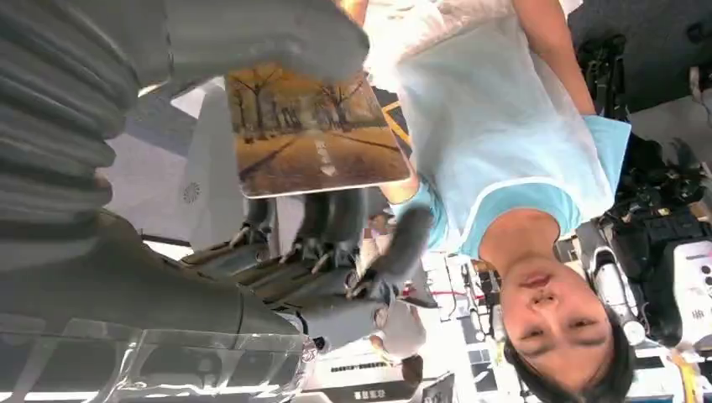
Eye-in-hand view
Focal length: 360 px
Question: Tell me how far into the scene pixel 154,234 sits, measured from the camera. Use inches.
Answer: 117.1 inches

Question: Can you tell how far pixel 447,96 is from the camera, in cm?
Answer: 78.8 centimetres

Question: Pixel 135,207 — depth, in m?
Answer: 2.523 metres

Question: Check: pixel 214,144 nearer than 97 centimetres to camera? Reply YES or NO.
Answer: NO

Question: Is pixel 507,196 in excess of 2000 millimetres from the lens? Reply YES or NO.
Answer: NO

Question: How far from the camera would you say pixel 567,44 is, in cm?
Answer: 74.5 centimetres

